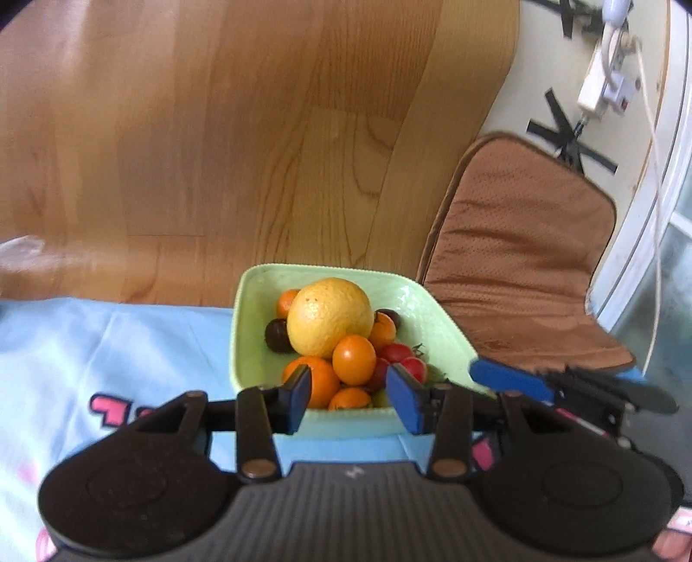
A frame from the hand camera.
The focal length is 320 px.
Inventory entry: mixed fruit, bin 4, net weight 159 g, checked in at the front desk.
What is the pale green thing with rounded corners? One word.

Bowl

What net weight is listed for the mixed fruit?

159 g

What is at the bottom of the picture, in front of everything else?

It is a black gripper with two fingers.

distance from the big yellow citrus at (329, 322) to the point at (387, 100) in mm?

~200 millimeters

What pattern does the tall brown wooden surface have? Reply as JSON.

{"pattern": "wood grain"}

